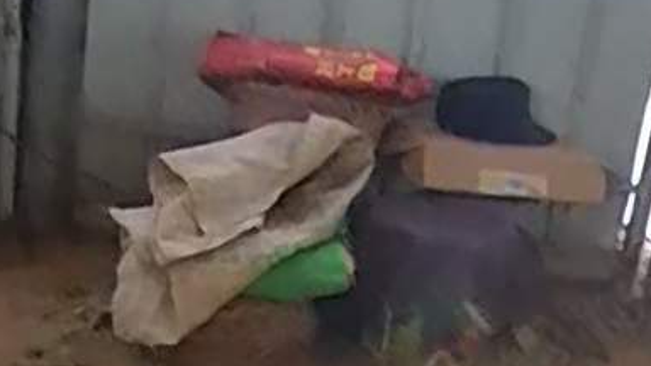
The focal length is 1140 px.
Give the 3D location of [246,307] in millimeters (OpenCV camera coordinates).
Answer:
(-129, 204, 1862)

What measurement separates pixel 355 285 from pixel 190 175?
1.087 ft

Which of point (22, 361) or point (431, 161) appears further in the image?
point (431, 161)

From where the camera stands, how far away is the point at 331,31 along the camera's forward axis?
2301mm

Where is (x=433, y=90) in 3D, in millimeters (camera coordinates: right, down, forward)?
(200, -173, 2166)

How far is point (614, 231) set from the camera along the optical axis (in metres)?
2.43

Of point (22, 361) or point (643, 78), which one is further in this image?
point (643, 78)

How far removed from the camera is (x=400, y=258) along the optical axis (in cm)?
190.2

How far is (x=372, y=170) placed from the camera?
1954 mm

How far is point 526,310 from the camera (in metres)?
2.01

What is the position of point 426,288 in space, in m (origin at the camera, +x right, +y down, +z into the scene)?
(0.163, 0.173, 1.875)

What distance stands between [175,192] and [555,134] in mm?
842

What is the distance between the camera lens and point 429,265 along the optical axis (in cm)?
189.1

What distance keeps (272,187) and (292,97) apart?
16.8 cm

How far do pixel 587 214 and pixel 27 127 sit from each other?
127.2 centimetres

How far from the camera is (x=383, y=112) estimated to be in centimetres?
212.8

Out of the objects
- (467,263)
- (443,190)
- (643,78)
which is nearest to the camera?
(467,263)

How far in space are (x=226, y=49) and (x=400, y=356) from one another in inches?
25.34

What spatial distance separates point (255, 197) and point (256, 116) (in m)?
0.20

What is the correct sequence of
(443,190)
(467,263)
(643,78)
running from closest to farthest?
(467,263), (443,190), (643,78)

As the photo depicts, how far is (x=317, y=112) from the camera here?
6.553ft

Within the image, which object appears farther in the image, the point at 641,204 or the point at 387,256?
the point at 641,204

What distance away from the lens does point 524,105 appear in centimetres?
226.7
